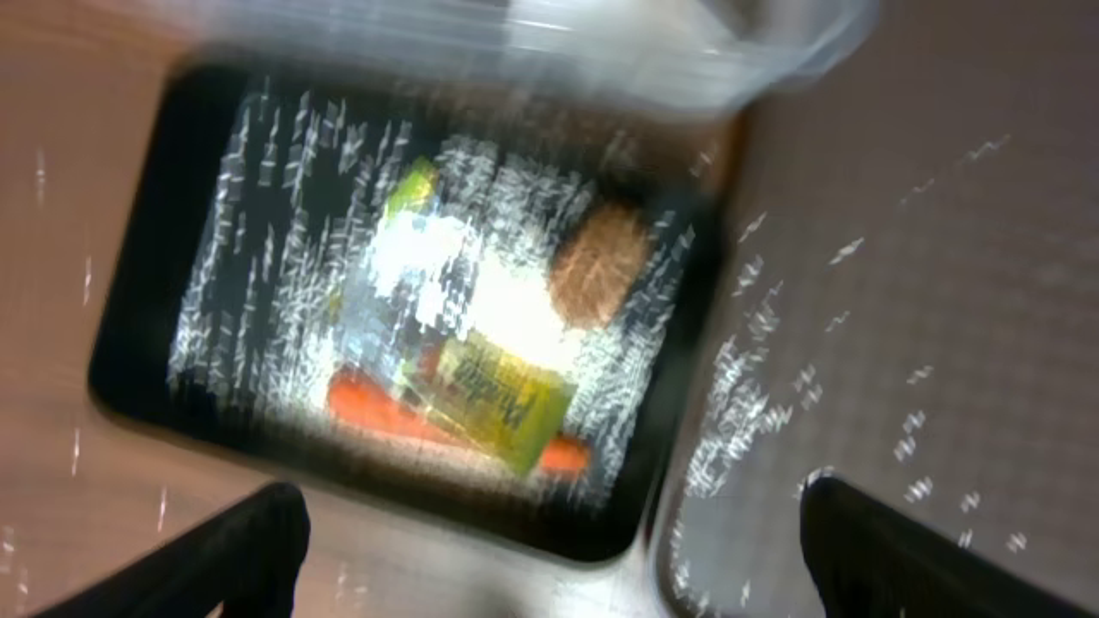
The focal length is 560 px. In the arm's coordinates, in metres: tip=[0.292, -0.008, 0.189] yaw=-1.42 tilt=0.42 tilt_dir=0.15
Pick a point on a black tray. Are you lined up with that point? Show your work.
Black tray: pixel (567, 533)
Where the gripper would land: (550, 361)
Error right in the picture ~ 0.010 m
Error up in the picture ~ -0.088 m
Picture right, in the arm's axes = (cos(yaw), sin(yaw)) = (cos(-1.42), sin(-1.42)) = (0.150, -0.989)
Picture up, in the arm's axes = (-sin(yaw), cos(yaw)) = (0.989, 0.150)
Move = error right * picture right + error up * picture up = 0.010 * (0.150, -0.989) + (-0.088) * (0.989, 0.150) = (-0.086, -0.023) m
Goal = tip + move = (0.292, -0.008) + (-0.086, -0.023) = (0.206, -0.031) m
Distance to move = sqrt((-0.086)**2 + (-0.023)**2) = 0.089 m
Lined up (within 0.02 m)? 0.089 >= 0.02, so no
